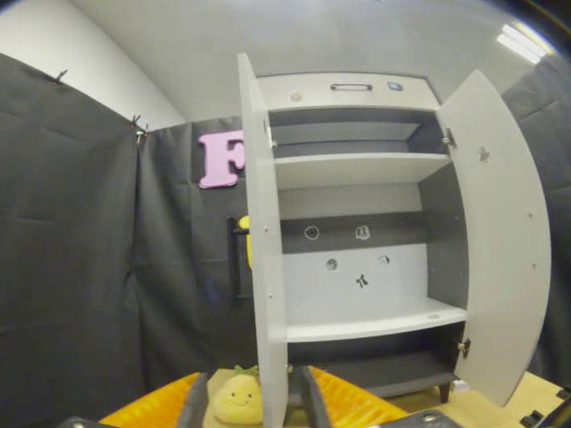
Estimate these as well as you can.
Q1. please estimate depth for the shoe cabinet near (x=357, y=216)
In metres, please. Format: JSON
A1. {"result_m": 0.380}

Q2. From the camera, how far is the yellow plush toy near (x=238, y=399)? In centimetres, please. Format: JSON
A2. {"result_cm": 28.3}

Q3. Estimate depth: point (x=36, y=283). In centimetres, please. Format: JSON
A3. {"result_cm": 24.7}

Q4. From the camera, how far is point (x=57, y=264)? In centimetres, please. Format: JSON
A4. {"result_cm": 29.5}

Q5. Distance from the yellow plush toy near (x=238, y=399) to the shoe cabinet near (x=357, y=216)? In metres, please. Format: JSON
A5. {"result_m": 0.360}

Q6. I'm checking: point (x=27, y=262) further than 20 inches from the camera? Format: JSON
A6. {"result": false}

